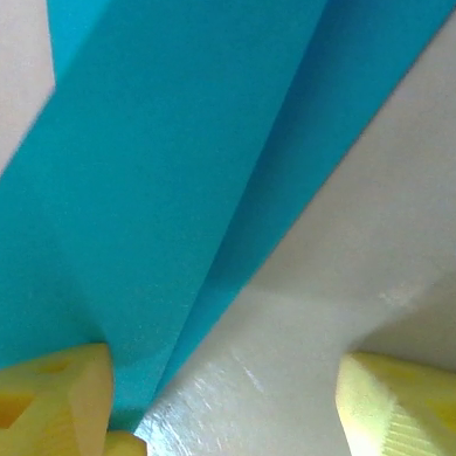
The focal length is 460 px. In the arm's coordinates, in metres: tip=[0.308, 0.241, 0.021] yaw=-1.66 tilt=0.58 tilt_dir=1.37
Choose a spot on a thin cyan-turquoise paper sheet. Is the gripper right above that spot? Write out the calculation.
Thin cyan-turquoise paper sheet: at (91, 243)
Going straight down, the gripper lands at: (257, 339)
Error right in the picture ≈ -0.018 m
Error up in the picture ≈ 0.031 m
Picture right, in the arm's axes = (cos(yaw), sin(yaw)) = (cos(-1.66), sin(-1.66)) = (-0.089, -0.996)
Picture up, in the arm's axes = (-sin(yaw), cos(yaw)) = (0.996, -0.089)
Move = error right × picture right + error up × picture up = -0.018 × (-0.089, -0.996) + 0.031 × (0.996, -0.089) = (0.032, 0.015) m
Target = tip + move = (0.308, 0.241) + (0.032, 0.015) = (0.340, 0.256) m
Length of the move = √(0.032² + 0.015²) = 0.035 m
Lined up (within 0.02 m)? 0.035 ≥ 0.02, so no
